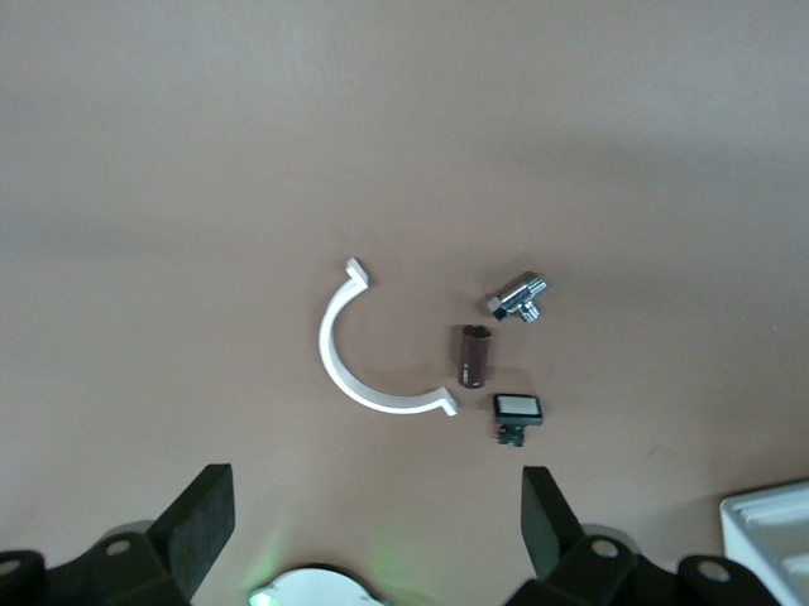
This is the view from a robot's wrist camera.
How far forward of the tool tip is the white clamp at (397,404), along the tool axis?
about 36.6 centimeters
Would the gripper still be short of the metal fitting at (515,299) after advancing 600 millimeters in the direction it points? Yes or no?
no
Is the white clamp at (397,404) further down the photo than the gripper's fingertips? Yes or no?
no
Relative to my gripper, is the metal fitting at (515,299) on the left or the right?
right
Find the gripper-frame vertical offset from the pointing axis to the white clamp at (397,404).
down by 7.5 centimeters
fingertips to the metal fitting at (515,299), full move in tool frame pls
right by 11.4 centimeters, up by 4.3 centimeters, forward by 32.0 centimeters
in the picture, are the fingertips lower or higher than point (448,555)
higher
